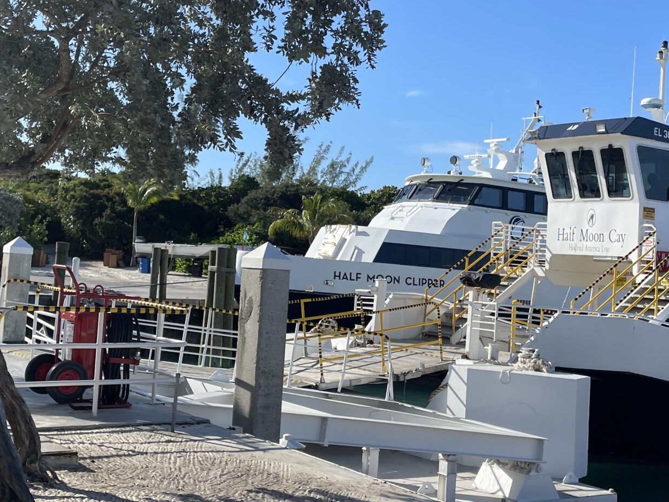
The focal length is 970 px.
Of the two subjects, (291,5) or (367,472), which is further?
(367,472)

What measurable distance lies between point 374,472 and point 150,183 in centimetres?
528

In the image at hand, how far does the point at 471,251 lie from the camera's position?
78.7 feet

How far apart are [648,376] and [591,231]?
4463mm

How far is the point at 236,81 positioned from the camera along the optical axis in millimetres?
8540

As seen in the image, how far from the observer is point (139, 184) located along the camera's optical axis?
354 inches

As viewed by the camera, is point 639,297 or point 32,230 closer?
point 639,297

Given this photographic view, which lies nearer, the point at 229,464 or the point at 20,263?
the point at 229,464

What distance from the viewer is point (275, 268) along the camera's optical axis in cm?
1058

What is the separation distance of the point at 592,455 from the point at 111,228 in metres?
33.4

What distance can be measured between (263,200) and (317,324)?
81.3ft

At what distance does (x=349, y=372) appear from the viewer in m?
19.6

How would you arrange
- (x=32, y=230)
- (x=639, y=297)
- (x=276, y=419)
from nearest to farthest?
(x=276, y=419) → (x=639, y=297) → (x=32, y=230)

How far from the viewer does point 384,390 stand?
25358 millimetres

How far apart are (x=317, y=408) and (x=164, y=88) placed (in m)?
6.79

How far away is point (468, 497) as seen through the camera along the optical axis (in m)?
11.6

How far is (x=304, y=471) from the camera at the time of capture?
9434 mm

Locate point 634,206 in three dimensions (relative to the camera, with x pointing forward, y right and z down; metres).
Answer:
(18.90, 5.79, -0.88)

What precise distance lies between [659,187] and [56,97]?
14.2m

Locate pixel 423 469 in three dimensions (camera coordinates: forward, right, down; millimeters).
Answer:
(14685, 1304, 3195)

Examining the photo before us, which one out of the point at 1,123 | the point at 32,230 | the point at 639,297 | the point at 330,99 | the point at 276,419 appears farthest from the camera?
the point at 32,230

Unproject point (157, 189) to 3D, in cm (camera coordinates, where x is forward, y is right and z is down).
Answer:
(882, -163, -57)

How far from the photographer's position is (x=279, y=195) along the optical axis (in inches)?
2043
